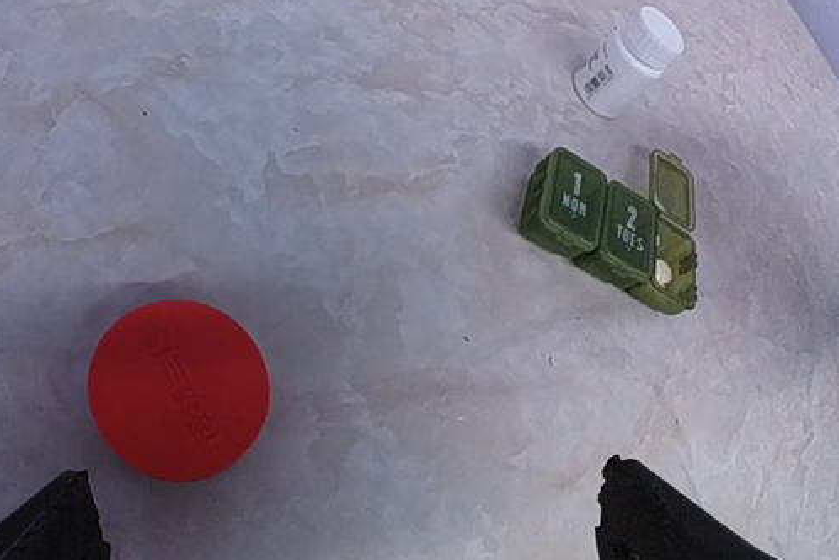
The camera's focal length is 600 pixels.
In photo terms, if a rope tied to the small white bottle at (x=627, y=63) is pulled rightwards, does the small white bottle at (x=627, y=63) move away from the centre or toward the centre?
Away from the centre.

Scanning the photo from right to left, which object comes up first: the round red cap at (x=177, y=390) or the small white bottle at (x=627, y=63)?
The small white bottle.

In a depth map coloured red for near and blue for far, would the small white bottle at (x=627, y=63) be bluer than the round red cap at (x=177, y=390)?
Yes.

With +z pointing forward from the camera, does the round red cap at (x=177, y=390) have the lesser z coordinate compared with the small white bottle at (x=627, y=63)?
Yes.

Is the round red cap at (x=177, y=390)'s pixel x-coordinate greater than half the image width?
No.

